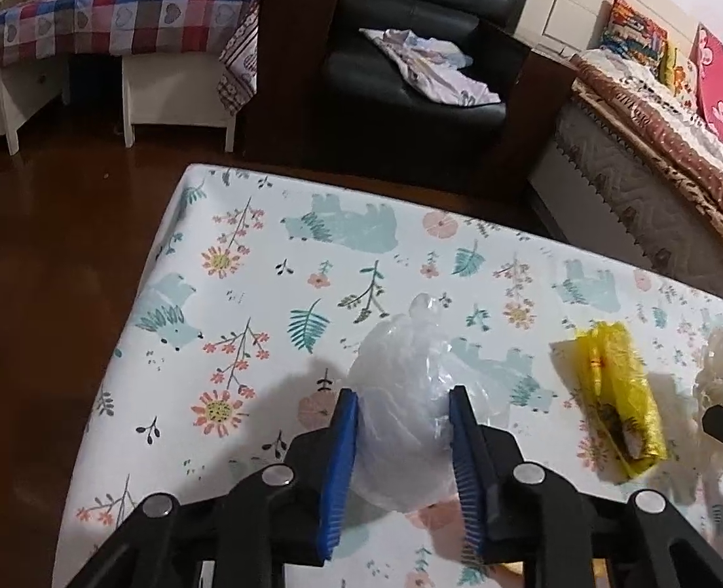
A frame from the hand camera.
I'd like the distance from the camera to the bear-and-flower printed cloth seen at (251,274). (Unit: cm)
The bear-and-flower printed cloth seen at (251,274) sits about 20.4 cm away.
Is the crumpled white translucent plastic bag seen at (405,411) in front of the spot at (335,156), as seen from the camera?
yes
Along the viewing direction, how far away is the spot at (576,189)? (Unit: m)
It's roughly 1.025 m from the lens.
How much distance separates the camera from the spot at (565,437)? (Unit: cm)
About 17.8 cm from the camera.
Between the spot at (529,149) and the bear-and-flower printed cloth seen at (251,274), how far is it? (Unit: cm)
That's roughly 118.4 cm.
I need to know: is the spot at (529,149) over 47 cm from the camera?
yes
